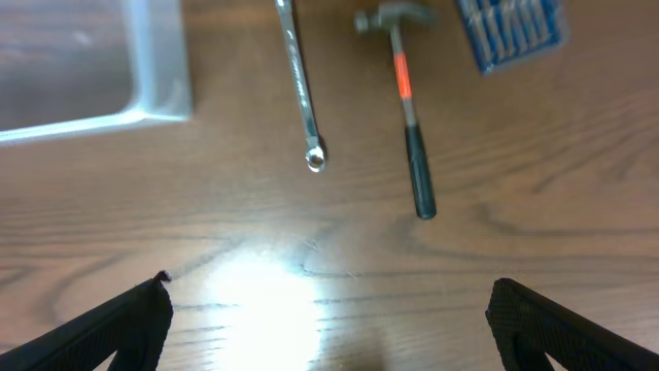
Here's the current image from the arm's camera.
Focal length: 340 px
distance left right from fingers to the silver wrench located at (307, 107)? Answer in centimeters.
left 2
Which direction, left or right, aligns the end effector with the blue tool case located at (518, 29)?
right
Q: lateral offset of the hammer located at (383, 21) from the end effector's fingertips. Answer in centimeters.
right 4
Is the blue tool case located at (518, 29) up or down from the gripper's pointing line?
up
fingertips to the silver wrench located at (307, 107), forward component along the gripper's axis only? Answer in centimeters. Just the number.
22
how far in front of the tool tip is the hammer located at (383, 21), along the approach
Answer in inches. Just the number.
9
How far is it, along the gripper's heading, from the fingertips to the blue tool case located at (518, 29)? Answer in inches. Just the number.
9
